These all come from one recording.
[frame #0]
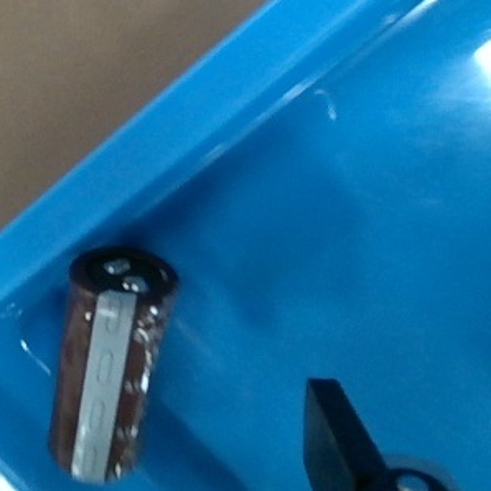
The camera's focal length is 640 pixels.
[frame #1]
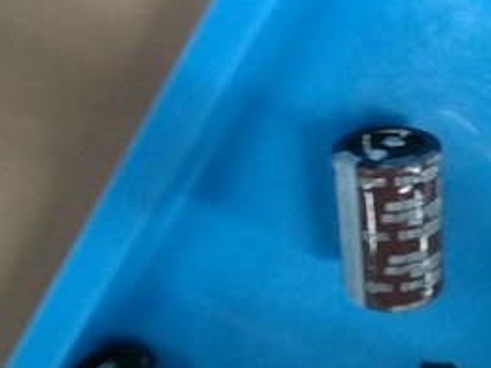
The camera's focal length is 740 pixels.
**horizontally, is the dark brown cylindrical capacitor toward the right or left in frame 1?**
right

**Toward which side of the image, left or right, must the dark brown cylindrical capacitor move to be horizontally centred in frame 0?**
right

